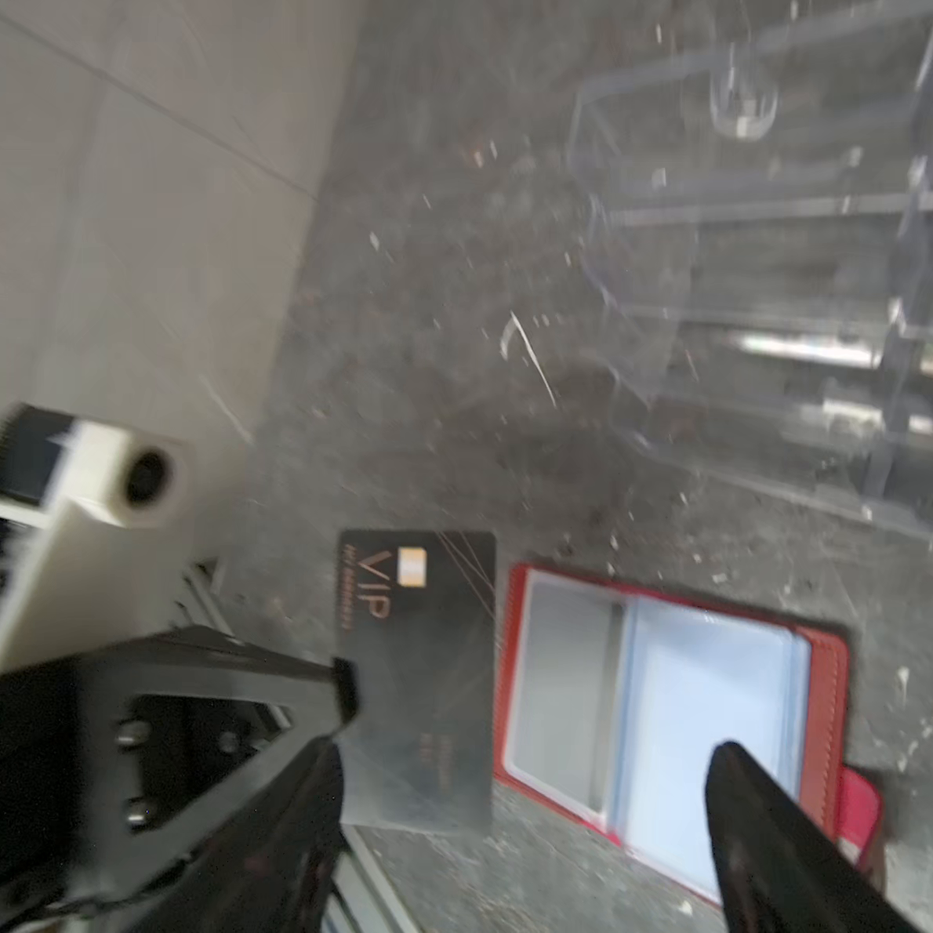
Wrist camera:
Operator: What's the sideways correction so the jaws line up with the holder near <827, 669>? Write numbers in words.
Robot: right four inches
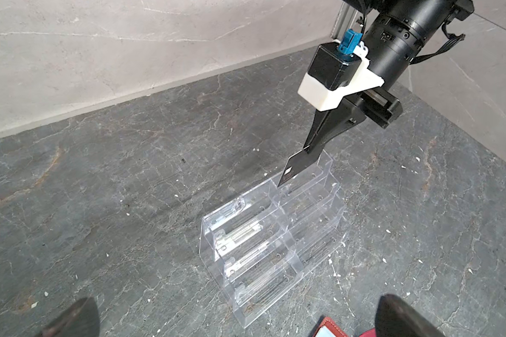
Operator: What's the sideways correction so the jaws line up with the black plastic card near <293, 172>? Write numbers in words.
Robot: right three inches
